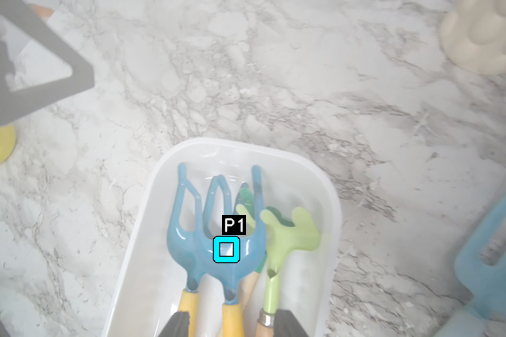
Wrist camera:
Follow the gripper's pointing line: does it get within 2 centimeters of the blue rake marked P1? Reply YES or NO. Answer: NO
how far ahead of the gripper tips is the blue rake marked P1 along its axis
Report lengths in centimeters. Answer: 10
